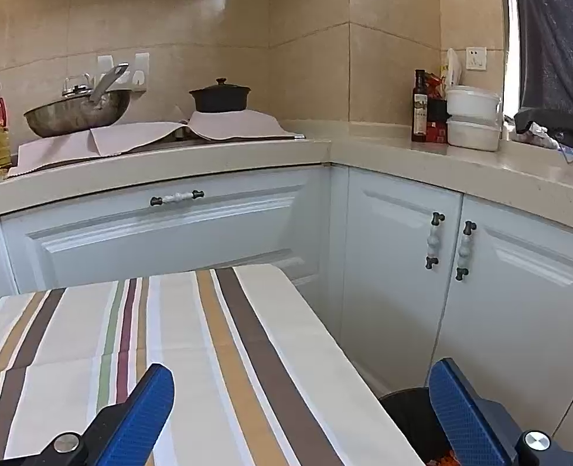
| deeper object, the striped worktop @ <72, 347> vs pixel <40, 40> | pixel <40, 40> |
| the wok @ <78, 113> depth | 73.9 centimeters |
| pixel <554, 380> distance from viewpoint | 46.7 centimeters |
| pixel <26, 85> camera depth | 89.7 centimeters |
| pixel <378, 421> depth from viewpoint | 26.2 centimeters |
